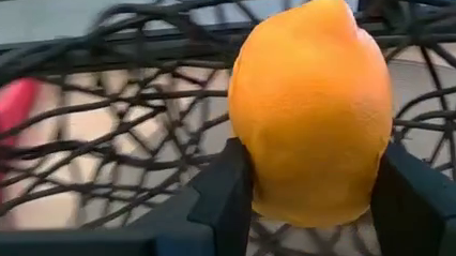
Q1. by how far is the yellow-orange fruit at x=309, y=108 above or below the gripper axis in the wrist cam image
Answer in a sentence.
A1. The TCP, moving up or down in the tool frame to center on the yellow-orange fruit at x=309, y=108, needs to go 24mm up.

